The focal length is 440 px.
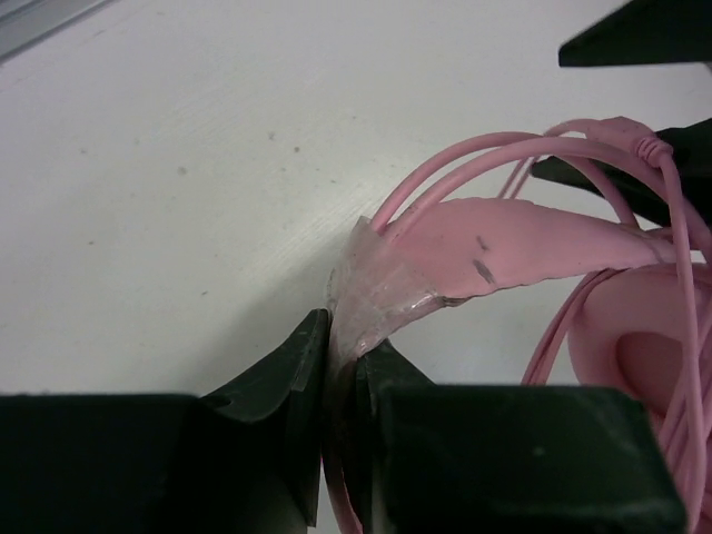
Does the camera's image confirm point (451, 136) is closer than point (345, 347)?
No

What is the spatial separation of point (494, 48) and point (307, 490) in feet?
1.736

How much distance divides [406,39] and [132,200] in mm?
323

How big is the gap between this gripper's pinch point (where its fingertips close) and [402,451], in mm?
115

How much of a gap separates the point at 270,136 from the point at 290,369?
14.10 inches

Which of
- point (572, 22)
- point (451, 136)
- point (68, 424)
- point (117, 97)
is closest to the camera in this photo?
point (68, 424)

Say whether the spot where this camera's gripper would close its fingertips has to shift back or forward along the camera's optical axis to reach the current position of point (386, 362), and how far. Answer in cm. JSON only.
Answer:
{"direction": "back", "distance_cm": 5.2}

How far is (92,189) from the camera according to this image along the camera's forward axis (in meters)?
0.369

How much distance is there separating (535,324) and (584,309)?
11.38 inches

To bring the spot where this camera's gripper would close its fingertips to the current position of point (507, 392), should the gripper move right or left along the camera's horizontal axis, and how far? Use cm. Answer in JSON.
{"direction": "right", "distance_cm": 1.8}

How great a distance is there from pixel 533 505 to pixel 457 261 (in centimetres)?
8.7

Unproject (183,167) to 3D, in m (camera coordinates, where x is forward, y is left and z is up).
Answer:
(0.391, 0.152, 0.089)

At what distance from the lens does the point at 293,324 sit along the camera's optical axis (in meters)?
0.399

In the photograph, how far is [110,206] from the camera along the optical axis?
14.63 inches

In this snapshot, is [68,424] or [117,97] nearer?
[68,424]

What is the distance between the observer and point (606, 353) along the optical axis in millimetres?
190

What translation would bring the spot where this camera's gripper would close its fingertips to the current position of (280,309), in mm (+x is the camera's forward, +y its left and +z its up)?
(249, 60, -23)

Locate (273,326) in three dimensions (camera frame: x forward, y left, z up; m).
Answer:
(0.394, 0.072, -0.054)

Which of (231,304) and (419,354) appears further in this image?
(419,354)

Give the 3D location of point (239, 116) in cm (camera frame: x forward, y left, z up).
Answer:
(41.0, 10.6, 14.1)

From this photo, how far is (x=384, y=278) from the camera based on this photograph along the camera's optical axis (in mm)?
110

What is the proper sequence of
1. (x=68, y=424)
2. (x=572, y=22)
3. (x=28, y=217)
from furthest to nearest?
(x=572, y=22) > (x=28, y=217) > (x=68, y=424)

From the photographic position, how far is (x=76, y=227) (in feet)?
1.190

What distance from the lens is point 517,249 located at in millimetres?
117

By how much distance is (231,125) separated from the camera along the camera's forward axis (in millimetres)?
407

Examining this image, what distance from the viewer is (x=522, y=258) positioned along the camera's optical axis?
0.379ft

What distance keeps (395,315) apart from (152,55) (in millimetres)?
407
